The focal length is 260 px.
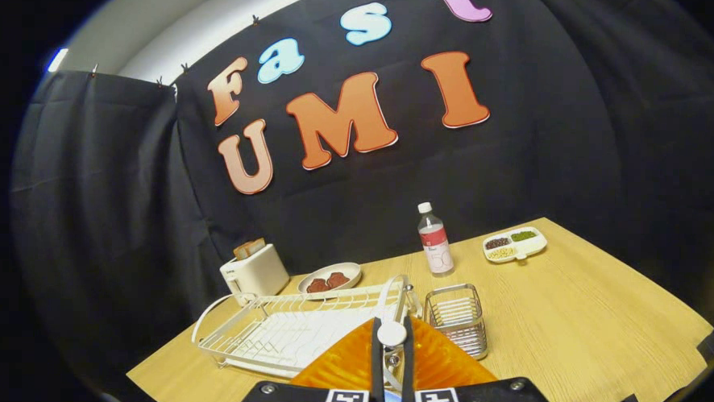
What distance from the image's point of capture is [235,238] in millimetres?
1085

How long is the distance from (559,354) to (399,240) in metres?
0.673

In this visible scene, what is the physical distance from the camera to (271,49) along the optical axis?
0.910 meters

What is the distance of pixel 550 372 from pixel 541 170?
2.339 ft

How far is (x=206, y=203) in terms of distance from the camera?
3.662 ft

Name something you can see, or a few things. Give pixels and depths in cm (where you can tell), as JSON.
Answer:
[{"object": "white wire dish rack", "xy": [286, 327]}, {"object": "white toaster", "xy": [255, 271], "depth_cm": 68.3}, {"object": "red label", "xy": [436, 239], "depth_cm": 53.7}, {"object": "small metal mesh basket", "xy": [457, 318]}, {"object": "orange ribbed plate", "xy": [342, 366], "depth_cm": 8.7}, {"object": "wooden table", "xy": [592, 322], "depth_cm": 21.2}]

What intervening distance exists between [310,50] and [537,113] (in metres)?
0.857

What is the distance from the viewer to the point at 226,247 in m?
1.107

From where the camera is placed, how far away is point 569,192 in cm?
65.8

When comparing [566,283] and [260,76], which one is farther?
[260,76]

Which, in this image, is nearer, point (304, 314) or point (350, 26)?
point (304, 314)

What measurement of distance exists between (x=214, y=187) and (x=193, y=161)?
0.222 m

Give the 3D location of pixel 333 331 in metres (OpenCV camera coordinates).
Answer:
(-0.052, 0.278, 0.438)

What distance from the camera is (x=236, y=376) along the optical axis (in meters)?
0.345

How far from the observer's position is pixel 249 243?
764 millimetres

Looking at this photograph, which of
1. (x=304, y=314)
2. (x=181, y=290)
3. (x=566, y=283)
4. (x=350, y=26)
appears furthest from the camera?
(x=181, y=290)

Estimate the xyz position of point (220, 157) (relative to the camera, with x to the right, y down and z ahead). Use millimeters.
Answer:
(-608, -222, 1043)

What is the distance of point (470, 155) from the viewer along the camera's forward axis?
75.0 cm
